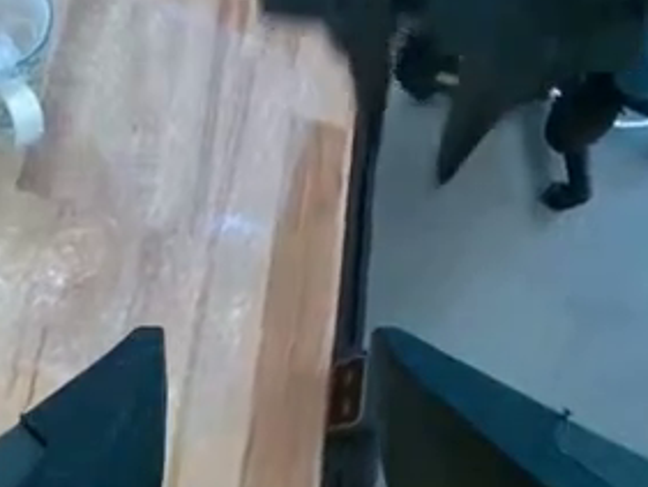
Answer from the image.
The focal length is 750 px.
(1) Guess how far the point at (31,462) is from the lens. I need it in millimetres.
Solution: Around 63 millimetres.
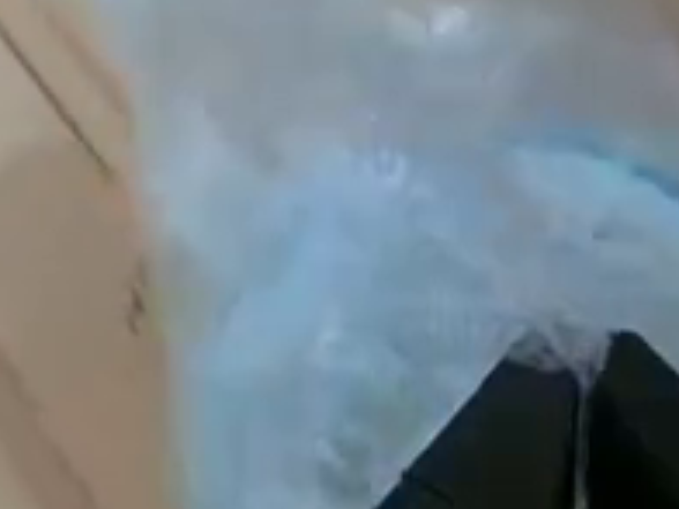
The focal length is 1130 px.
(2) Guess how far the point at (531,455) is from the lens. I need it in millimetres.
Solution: Around 76 millimetres.
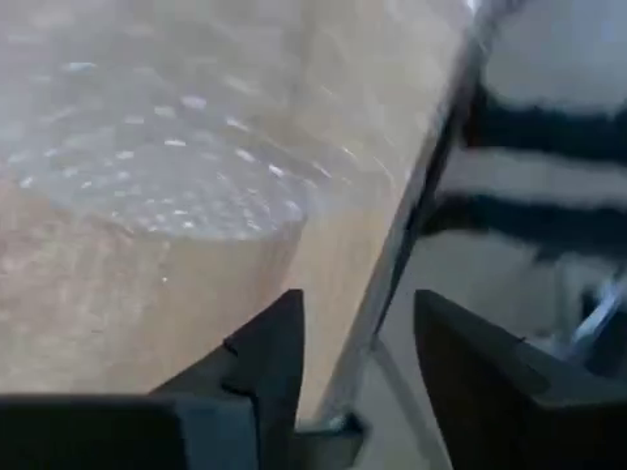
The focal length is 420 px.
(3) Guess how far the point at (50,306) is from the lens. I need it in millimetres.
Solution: Around 173 millimetres.
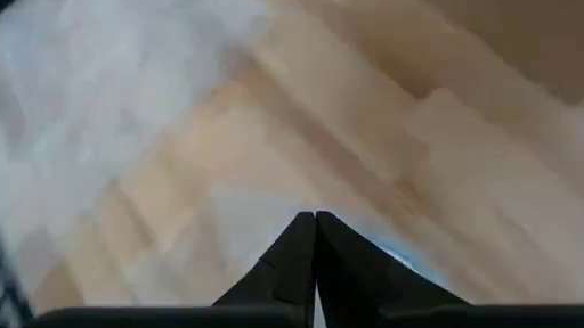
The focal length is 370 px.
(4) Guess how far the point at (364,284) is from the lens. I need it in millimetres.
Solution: Around 65 millimetres.
